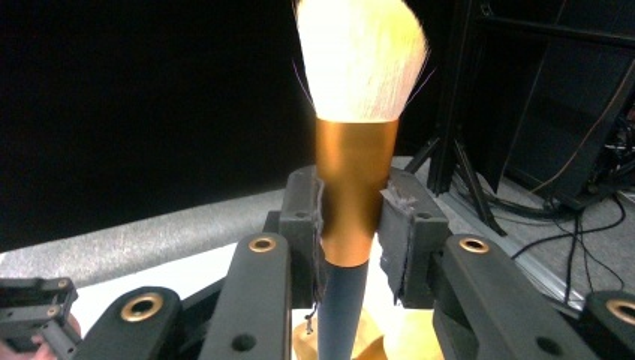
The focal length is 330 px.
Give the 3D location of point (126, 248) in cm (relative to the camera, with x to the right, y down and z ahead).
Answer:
(-73.3, 26.0, 124.9)

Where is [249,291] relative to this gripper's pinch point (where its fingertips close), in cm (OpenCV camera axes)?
(-2.1, 1.1, -5.6)

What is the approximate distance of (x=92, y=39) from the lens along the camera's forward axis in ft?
2.952

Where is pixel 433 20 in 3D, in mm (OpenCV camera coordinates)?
(414, -566, 1139)

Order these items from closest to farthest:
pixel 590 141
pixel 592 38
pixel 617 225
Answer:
1. pixel 592 38
2. pixel 590 141
3. pixel 617 225

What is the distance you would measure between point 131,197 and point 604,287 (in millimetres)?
1718

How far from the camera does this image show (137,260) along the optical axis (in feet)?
3.957

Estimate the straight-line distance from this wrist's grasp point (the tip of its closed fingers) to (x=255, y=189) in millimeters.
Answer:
1320

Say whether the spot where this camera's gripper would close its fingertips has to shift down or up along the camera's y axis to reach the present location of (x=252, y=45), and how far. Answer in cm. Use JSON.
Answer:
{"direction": "up", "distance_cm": 45.2}

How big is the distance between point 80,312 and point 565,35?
120.2 cm

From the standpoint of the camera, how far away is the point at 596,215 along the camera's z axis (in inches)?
54.64

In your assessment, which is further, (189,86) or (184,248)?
(184,248)

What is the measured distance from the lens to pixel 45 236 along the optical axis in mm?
1186

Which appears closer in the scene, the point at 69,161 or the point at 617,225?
the point at 69,161

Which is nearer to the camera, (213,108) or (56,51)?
(56,51)

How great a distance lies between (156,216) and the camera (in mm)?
1322

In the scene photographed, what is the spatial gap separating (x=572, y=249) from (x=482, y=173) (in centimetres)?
43.5

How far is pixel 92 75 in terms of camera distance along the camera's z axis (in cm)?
95.0

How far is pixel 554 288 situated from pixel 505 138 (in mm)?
570

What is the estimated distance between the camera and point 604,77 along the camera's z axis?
41.55 inches

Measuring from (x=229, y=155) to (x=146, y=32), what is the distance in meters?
0.490

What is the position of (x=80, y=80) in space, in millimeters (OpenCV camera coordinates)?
(-692, -295, 945)

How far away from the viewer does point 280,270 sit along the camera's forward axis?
0.202 feet

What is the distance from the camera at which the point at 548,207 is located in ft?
4.638

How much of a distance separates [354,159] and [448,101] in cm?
137.1

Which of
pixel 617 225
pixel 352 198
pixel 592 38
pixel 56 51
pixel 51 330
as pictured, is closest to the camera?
pixel 352 198

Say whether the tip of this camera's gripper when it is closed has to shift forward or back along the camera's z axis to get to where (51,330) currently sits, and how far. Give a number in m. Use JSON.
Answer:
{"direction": "forward", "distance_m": 0.094}
